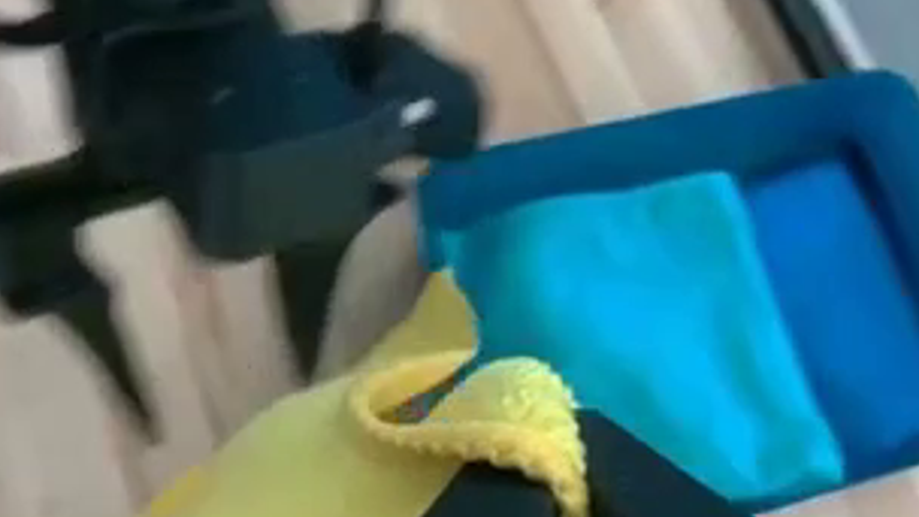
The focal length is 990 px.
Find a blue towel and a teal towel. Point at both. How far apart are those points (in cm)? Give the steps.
Blue towel: pixel (847, 297), depth ≈ 47.8 cm
Teal towel: pixel (642, 331), depth ≈ 44.5 cm
Gap in the image plane ≈ 10.7 cm
Depth gap = 47.8 - 44.5 = 3.3 cm
Total distance = sqrt(gap in the image plane^2 + depth gap^2) = sqrt(10.7^2 + 3.3^2) = 11.2 cm
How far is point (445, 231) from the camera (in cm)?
46.7
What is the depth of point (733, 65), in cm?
55.2
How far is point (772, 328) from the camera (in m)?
0.451
